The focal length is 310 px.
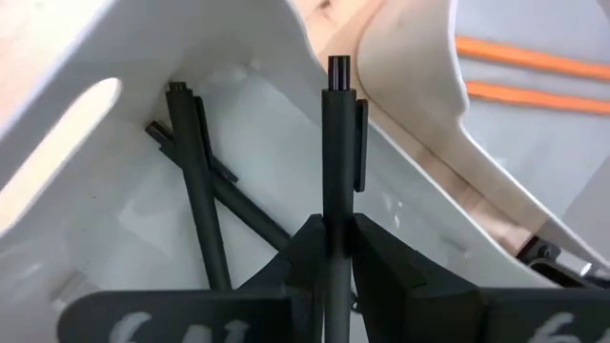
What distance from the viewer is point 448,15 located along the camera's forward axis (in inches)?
2.88

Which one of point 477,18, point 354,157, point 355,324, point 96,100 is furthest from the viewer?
point 355,324

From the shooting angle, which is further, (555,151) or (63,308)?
(555,151)

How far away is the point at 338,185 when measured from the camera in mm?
95

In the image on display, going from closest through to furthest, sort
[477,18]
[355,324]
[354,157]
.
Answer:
[354,157] → [477,18] → [355,324]

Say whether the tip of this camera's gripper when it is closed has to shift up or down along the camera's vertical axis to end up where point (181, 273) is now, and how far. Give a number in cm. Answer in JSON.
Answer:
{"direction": "down", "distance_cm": 3.2}

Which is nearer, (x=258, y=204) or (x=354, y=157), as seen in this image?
(x=354, y=157)

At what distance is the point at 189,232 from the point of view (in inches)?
6.08

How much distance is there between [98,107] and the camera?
0.437ft

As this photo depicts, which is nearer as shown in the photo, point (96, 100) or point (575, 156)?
point (96, 100)

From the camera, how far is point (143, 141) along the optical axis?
14.1 centimetres

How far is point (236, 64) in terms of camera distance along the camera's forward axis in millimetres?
140

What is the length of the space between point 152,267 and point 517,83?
0.736 feet

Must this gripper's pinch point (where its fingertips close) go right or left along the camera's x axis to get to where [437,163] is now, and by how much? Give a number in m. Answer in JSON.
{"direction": "right", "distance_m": 0.064}

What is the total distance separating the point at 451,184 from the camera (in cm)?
18.3

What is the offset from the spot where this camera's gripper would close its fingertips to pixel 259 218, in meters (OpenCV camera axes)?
(-0.034, 0.002, 0.043)

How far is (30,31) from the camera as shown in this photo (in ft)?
0.401

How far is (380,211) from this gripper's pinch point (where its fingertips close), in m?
0.073

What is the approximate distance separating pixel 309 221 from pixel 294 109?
7.1 centimetres

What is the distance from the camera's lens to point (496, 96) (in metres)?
0.175

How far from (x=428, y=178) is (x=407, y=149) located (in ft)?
0.066

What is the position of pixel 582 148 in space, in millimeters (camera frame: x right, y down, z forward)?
(178, -17, 198)

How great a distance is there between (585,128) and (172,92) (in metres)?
0.243

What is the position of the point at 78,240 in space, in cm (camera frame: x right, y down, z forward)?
(-10.8, 3.1, 14.4)

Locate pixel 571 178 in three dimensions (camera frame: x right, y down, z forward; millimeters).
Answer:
(174, 2, 202)

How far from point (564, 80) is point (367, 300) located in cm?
19.3

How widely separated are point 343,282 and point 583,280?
15.4cm
